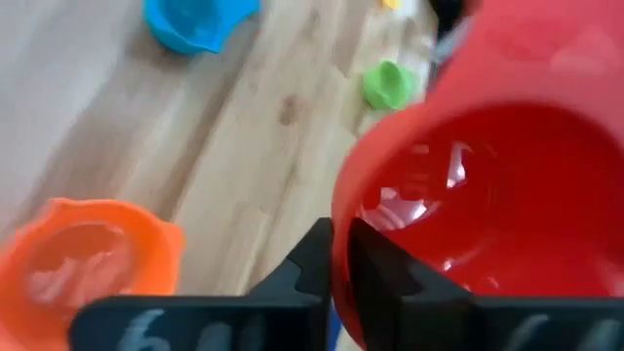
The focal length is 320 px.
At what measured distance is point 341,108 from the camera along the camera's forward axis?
1.324ft

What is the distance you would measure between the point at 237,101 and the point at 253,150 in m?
0.05

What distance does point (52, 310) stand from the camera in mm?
194

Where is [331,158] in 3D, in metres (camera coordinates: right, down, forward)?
(0.022, -0.024, 0.385)

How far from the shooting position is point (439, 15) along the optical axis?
2.042ft

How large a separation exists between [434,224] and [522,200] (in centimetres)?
3.3

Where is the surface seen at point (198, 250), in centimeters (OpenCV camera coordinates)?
(-9.6, 6.0, 26.3)

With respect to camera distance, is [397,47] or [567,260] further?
[397,47]

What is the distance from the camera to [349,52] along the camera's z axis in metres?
0.42

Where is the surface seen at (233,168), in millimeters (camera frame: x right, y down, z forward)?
(-74, -9, 291)

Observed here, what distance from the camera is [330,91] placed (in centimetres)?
39.0

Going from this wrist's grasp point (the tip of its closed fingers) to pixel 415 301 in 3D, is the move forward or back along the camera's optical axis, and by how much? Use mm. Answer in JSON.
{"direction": "back", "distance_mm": 54}

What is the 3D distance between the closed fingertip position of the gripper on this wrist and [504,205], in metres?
0.07

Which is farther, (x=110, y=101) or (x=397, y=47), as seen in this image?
(x=397, y=47)

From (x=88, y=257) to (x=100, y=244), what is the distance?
0.036ft

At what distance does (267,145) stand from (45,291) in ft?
0.66

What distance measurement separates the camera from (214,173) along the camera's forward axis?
278 mm

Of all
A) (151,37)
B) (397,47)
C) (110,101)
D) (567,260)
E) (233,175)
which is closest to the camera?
(567,260)

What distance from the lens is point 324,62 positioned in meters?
0.39

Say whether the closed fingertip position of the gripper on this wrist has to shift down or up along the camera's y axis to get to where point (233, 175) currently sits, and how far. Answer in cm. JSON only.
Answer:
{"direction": "up", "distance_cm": 2.2}

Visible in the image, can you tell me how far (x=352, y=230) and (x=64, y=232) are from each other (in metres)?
0.20

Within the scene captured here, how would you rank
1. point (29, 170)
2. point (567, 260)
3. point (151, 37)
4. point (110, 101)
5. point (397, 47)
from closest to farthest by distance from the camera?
point (567, 260)
point (29, 170)
point (110, 101)
point (151, 37)
point (397, 47)

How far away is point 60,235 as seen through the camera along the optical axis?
0.20 metres

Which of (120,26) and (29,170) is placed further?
(120,26)

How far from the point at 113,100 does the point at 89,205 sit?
0.258 feet

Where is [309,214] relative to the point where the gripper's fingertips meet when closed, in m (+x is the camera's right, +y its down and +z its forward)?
(-0.015, 0.021, 0.245)

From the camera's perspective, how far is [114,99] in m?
0.23
